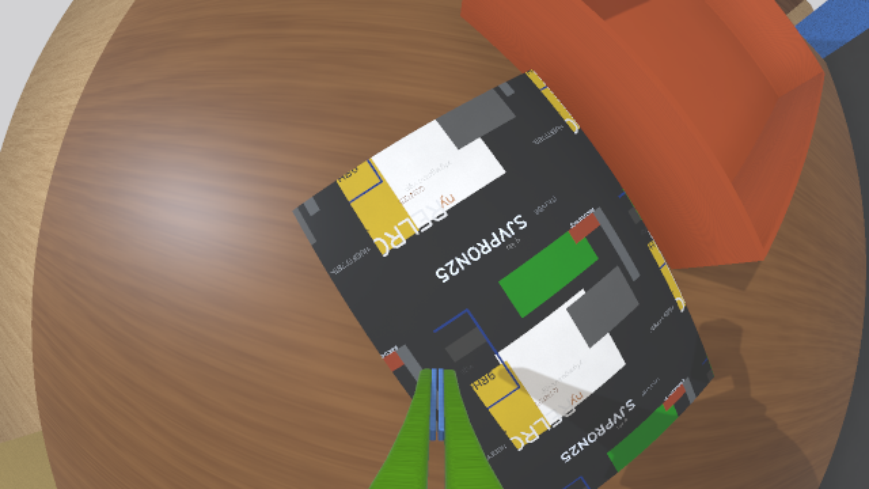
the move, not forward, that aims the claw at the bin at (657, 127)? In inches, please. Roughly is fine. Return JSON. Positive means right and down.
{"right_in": 4, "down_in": -4}
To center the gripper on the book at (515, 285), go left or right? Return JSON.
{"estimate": "right"}
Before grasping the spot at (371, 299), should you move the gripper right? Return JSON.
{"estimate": false}
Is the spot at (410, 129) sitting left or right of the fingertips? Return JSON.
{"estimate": "left"}
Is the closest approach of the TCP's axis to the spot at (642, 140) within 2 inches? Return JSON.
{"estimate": false}
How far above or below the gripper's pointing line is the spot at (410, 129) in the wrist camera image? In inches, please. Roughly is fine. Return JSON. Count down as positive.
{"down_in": -4}
